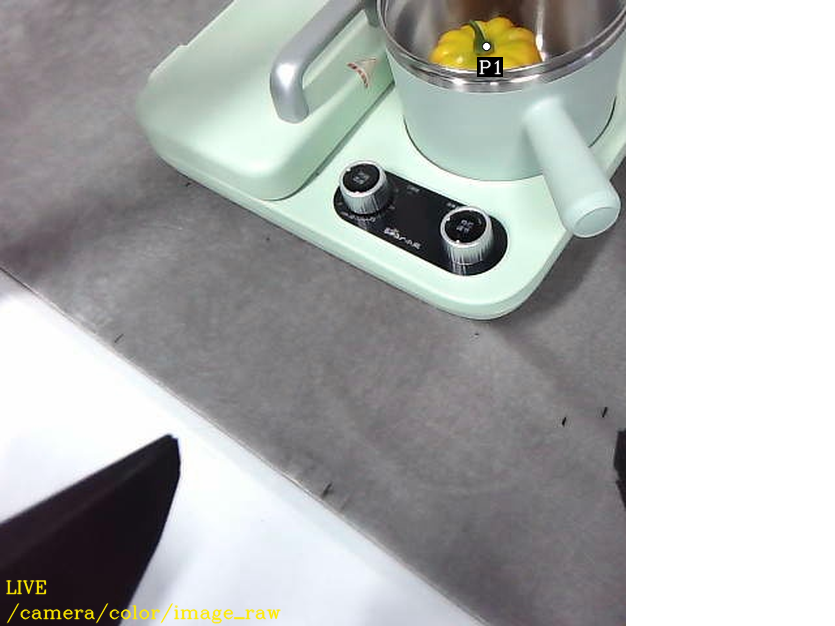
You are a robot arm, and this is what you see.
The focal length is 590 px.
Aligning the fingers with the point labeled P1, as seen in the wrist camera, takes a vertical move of 3.7 inches up.
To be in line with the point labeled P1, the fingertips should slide 2.3 inches to the right.
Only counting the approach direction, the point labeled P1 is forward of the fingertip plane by 12.9 inches.
